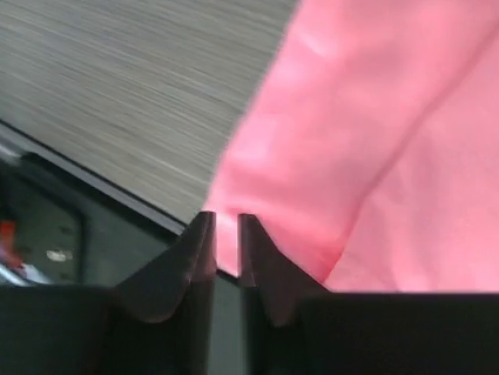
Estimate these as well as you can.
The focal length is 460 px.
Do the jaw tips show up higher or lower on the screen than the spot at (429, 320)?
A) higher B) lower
A) higher
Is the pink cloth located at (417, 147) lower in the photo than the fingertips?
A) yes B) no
B) no
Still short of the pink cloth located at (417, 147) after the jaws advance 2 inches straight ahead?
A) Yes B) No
B) No
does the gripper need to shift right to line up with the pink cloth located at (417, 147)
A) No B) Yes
B) Yes
